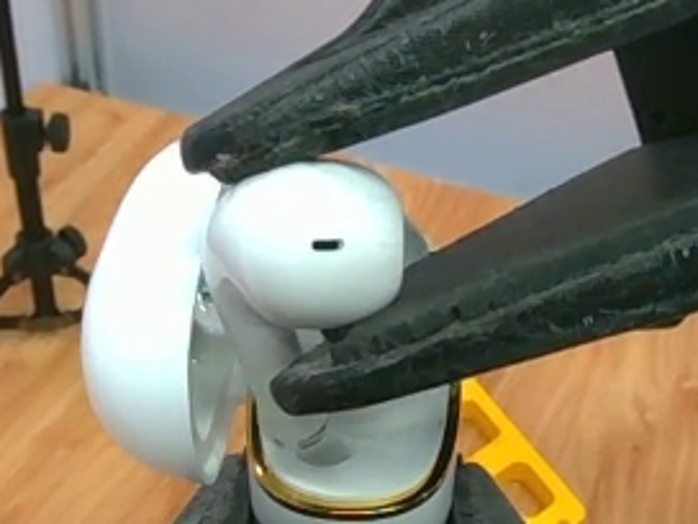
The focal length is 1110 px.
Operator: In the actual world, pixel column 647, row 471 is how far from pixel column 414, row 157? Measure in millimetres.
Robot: 380mm
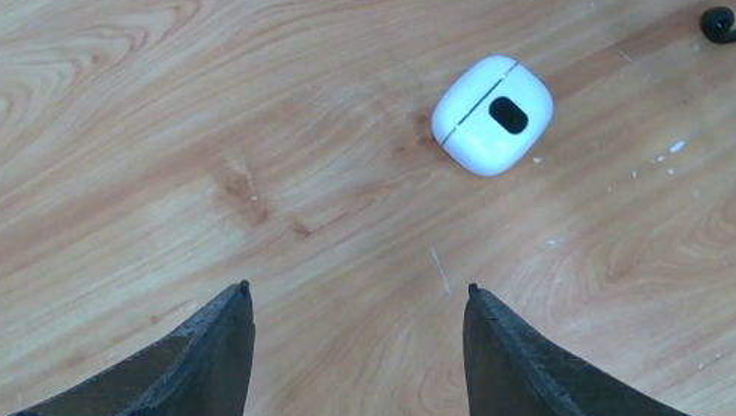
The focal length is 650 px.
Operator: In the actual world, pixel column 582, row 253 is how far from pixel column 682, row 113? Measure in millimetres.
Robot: 89mm
